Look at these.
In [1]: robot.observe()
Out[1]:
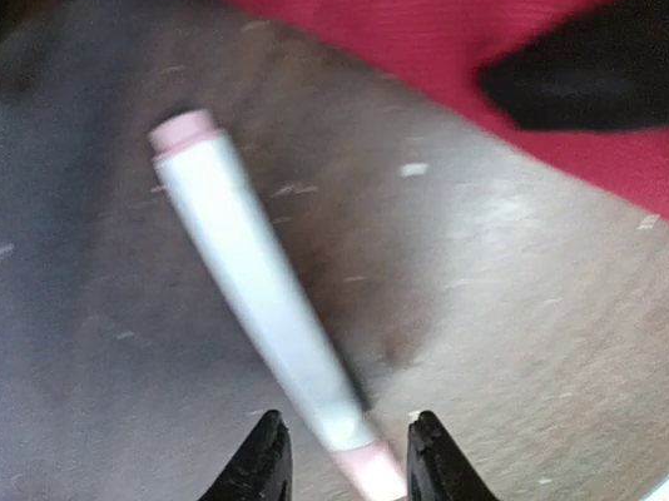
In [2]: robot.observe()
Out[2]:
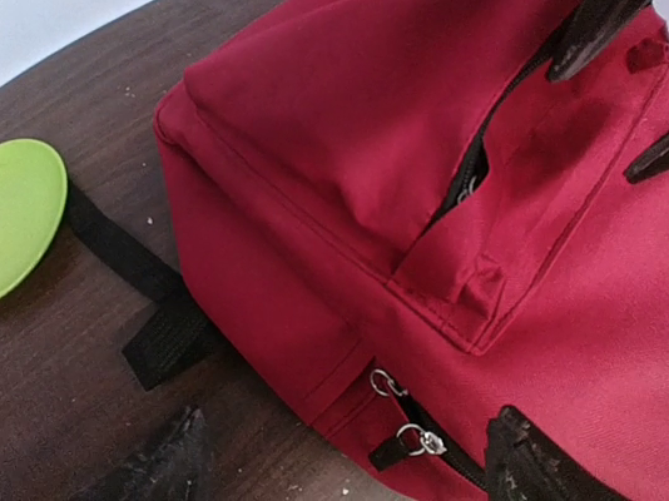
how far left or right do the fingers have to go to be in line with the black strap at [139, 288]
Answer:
left 13.2 centimetres
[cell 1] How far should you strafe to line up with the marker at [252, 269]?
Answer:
left 2.2 centimetres
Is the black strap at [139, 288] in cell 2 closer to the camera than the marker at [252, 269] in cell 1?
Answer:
no
